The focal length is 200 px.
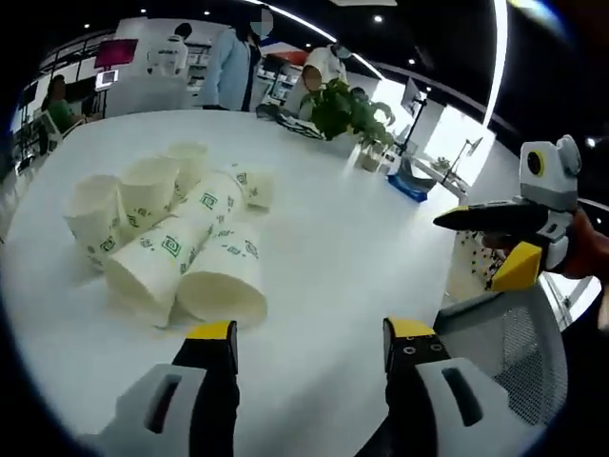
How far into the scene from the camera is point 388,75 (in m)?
4.04

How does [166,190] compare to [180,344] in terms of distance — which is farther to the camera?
[166,190]

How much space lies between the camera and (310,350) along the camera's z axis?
0.16 m

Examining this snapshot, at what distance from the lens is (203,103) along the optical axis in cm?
103.6

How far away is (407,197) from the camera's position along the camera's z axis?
67.6 centimetres

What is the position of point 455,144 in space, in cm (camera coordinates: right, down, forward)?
(361.4, -205.5, 369.3)

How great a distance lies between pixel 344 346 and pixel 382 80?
6.07m

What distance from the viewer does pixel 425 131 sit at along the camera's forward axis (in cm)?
411.5

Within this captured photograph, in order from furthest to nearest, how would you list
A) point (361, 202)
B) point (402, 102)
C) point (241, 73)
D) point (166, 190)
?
point (402, 102) → point (241, 73) → point (361, 202) → point (166, 190)

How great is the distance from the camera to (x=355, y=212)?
1.362ft

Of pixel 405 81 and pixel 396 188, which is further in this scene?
pixel 405 81

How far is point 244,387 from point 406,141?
2394mm

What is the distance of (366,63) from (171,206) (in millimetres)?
5955

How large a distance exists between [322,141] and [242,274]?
905 millimetres

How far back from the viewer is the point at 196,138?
0.47 meters

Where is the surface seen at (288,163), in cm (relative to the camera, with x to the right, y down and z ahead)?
(-5.5, -16.8, 51.1)

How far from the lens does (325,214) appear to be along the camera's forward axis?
366 millimetres
